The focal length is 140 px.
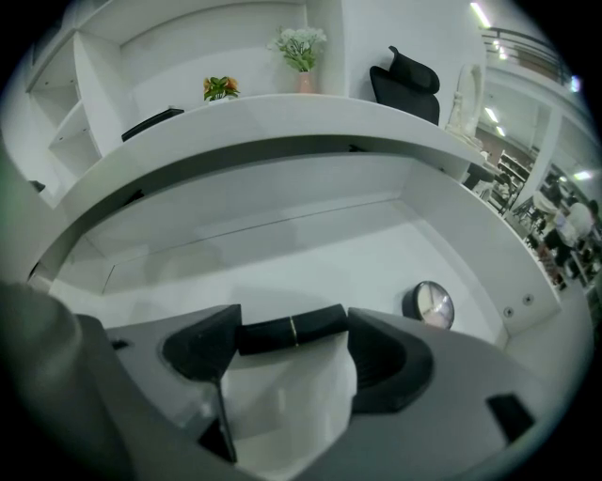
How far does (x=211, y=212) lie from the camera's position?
0.155 meters

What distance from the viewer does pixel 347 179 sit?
173 mm

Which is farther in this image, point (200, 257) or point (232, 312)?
point (200, 257)

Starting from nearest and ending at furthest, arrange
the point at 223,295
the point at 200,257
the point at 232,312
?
the point at 232,312 → the point at 223,295 → the point at 200,257

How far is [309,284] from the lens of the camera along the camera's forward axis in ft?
0.430

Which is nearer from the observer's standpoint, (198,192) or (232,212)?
(198,192)

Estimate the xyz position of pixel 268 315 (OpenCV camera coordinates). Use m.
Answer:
(-0.021, 0.064, 0.112)

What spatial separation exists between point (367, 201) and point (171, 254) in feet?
0.998

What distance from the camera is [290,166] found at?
14.2cm

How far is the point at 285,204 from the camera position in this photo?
0.178m

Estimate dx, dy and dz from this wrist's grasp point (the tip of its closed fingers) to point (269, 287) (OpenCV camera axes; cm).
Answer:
(-1.6, -0.9, 2.4)

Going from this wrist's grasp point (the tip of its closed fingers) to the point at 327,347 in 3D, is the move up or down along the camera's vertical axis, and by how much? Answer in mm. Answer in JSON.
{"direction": "down", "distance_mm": 29}

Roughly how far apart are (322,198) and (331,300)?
0.129 m

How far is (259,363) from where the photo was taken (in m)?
0.086

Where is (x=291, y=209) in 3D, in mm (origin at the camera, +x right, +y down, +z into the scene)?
(-4, -41, 187)

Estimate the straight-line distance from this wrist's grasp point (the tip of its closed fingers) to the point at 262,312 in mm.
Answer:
23

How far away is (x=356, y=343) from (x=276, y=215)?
0.162m

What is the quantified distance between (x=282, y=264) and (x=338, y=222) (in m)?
0.098

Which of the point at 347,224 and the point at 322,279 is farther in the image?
the point at 347,224

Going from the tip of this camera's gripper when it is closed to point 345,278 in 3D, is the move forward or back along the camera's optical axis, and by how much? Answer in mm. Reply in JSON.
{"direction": "forward", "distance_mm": 26}

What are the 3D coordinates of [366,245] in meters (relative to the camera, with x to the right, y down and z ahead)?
(0.087, 0.006, 0.159)

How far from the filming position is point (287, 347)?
0.076 m

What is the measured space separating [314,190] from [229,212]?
109mm

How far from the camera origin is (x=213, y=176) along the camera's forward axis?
0.125 m

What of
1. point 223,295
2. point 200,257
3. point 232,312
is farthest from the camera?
point 200,257

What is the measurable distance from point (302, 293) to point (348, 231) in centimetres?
10.1

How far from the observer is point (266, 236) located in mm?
177
